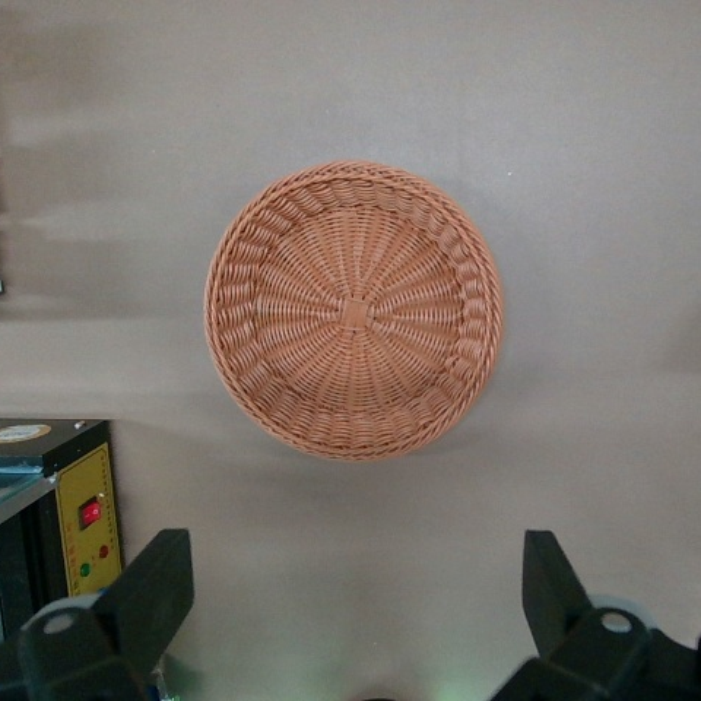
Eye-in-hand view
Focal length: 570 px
Side to side, the width of the basket is about 11.4 inches.
Seen from the camera, the basket lies at a depth of 23.2 inches.
